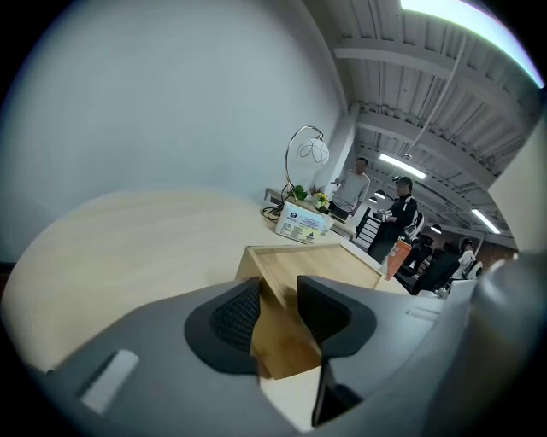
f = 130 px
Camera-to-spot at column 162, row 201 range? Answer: Relative to the camera, the spot at column 162, row 201 sits at a depth of 311 mm.
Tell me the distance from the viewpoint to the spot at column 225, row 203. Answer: The z-distance from the camera to the spot at column 225, row 203 is 479 mm.
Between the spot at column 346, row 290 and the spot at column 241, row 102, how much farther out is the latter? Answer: Taking the spot at column 346, row 290 as the reference, the spot at column 241, row 102 is farther away by 688 mm.
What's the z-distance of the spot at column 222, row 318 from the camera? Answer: The camera's distance to the spot at column 222, row 318 comes out to 61 mm.
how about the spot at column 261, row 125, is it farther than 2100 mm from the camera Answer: no
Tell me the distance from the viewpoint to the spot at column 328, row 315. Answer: From the look of it, the spot at column 328, row 315 is 69 mm from the camera.
